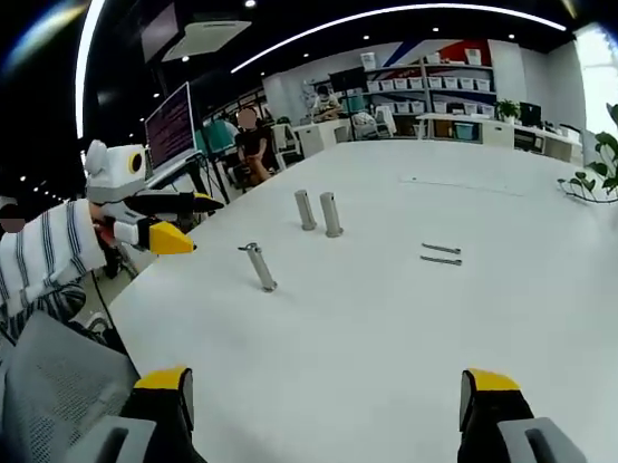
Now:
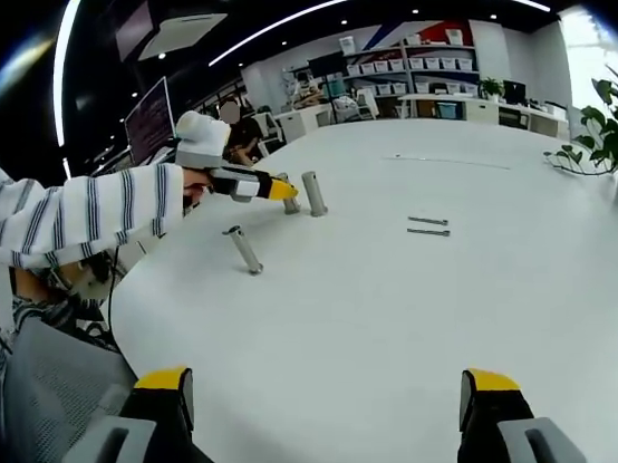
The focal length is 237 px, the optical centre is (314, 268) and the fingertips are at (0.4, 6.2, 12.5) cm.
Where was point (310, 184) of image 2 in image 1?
[328, 205]
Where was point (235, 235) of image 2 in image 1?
[252, 252]
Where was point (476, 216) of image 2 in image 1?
[487, 244]
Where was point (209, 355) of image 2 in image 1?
[214, 367]
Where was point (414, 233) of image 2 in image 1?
[427, 261]
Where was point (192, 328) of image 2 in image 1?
[200, 339]
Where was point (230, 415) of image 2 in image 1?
[231, 423]
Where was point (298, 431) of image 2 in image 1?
[298, 444]
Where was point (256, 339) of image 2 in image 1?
[264, 356]
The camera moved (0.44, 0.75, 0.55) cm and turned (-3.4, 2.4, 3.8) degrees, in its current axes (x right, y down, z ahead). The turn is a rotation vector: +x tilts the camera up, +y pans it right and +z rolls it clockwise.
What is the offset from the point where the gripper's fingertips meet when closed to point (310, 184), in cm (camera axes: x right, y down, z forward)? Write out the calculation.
Same point in image 1: (328, 205)
Lens distortion: small
Without the rotation = (328, 205) rotated by (3.4, -2.4, -3.8) degrees = (313, 189)
Shift in y = 189 - 184 = 5 px, too small to triangulate
Estimated depth ≈ 30.8 cm
Right of the camera ≈ -0.5 cm
Down from the camera ≈ -11.4 cm
Offset = (right, down, depth) - fingertips = (-0.5, -11.4, 30.8) - (0.4, 6.2, 12.5) = (-0.9, -17.6, 18.3) cm
Between the fingers? no
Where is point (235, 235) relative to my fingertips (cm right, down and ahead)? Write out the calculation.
Same point in image 1: (252, 252)
Lens distortion: small
Without the rotation = (252, 252) rotated by (3.4, -2.4, -3.8) degrees = (239, 242)
Shift in y = 242 - 235 = 7 px, too small to triangulate
Estimated depth ≈ 24.2 cm
Right of the camera ≈ -8.4 cm
Down from the camera ≈ -3.5 cm
Offset = (right, down, depth) - fingertips = (-8.4, -3.5, 24.2) - (0.4, 6.2, 12.5) = (-8.8, -9.7, 11.7) cm
Between the fingers? no
